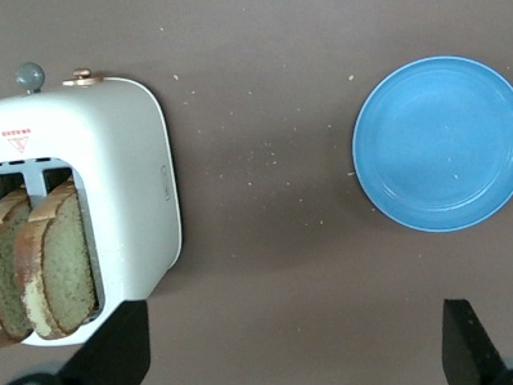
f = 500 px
Operator: To line the hand up with the blue plate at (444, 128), how far left or right, and how far up or down? Round it.
Robot: right: 5 in, then up: 1 in
Operator: I need to know whether the toaster is less than 30 in from the hand's fingertips.
Robot: yes
Operator: Is the blue plate beyond where the jaws end up after a 20 in advance along their pointing direction?
Robot: no
